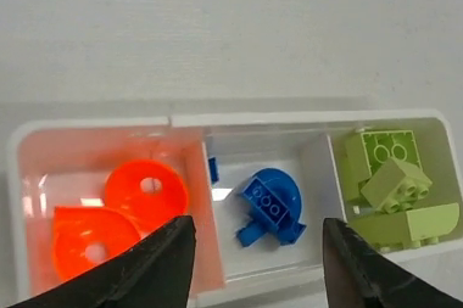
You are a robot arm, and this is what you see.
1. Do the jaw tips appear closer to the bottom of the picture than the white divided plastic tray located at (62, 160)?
Yes
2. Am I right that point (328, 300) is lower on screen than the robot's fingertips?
Yes
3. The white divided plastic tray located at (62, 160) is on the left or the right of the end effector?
Left!
